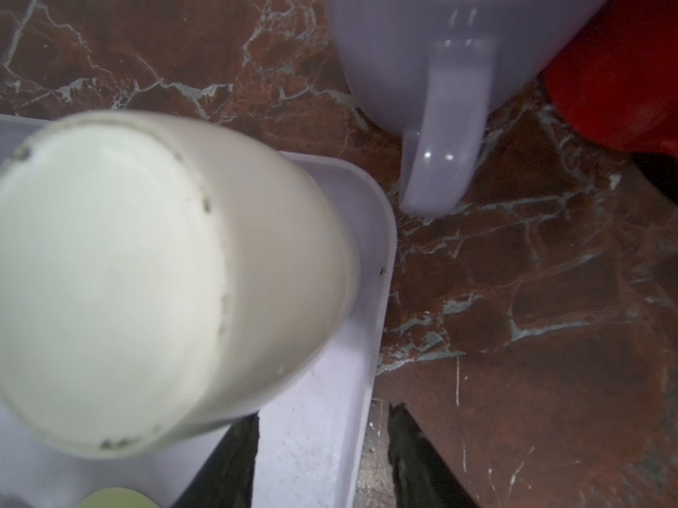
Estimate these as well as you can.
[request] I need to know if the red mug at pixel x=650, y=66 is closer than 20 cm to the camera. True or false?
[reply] True
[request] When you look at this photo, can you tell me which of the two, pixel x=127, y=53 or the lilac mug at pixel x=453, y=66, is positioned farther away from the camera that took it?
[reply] Pixel x=127, y=53 is the more distant one.
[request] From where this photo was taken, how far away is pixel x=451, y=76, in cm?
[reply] I'd say 7.1 cm.
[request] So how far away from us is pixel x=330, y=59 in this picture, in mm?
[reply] Estimated at 149 mm.
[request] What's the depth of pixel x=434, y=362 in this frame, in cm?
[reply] Close to 14.0 cm.
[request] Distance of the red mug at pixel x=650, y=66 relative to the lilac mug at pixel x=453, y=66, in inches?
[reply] My estimate is 2.7 in.
